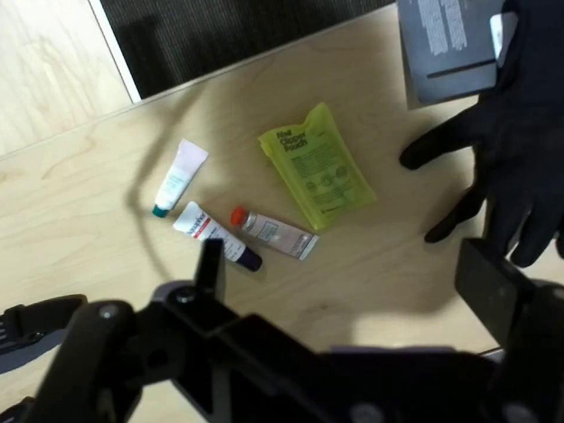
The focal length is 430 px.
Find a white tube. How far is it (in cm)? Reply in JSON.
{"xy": [181, 176], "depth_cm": 36.0}
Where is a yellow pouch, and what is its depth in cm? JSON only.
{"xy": [319, 167], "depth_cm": 35.8}
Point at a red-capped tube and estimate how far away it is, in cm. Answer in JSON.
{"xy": [275, 232], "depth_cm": 37.7}
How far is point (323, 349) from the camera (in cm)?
44.9
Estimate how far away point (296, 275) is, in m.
0.411
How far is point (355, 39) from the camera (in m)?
0.336
